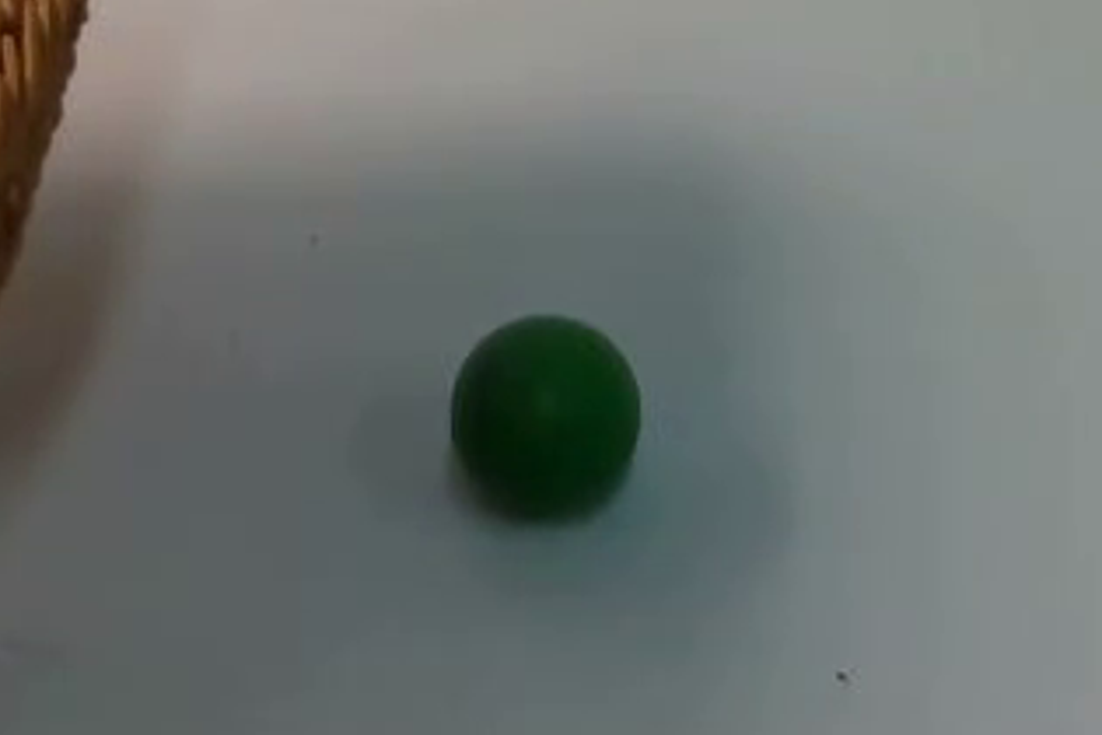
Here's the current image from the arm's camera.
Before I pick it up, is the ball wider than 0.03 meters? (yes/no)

yes

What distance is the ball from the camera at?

0.471 meters

